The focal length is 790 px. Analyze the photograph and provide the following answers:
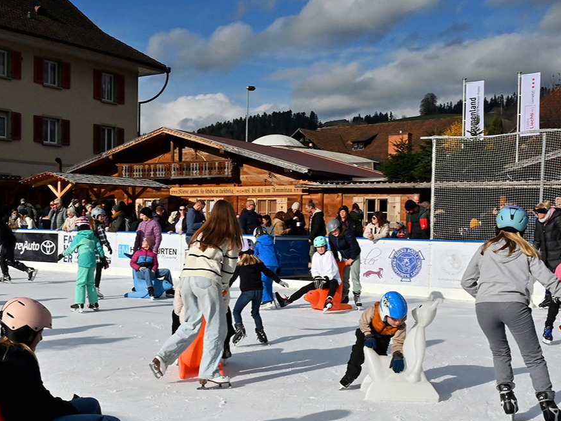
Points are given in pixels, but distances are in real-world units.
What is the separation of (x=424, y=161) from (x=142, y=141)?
14881mm

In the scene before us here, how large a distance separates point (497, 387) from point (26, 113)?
28000 millimetres

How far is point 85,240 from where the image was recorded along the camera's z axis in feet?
35.9

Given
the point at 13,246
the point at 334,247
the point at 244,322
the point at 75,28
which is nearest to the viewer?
the point at 244,322

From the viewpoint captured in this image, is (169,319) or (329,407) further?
(169,319)

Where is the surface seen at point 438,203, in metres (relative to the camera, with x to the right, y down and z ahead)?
(2.88, -0.12, 15.05)

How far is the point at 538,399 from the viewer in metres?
5.66

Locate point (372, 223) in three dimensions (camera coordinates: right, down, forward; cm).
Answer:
(169, 26, 1502)

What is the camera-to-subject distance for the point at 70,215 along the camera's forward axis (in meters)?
18.9

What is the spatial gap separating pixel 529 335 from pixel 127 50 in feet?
107

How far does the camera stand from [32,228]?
20620 millimetres

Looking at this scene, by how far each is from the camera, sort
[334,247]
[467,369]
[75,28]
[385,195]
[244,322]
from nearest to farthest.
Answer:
1. [467,369]
2. [244,322]
3. [334,247]
4. [385,195]
5. [75,28]

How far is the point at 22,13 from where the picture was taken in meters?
31.8

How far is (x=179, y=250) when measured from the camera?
17256 mm

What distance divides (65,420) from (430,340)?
6.60 metres

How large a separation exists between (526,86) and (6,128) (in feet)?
62.3

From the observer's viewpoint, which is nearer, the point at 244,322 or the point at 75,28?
the point at 244,322

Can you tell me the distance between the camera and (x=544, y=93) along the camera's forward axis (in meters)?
53.0

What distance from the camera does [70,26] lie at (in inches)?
1338

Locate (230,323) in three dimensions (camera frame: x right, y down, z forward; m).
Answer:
(-0.52, 1.17, 8.12)

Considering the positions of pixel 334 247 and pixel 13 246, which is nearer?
pixel 334 247

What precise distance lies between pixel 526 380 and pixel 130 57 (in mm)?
30601

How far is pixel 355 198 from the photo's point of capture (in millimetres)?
25914
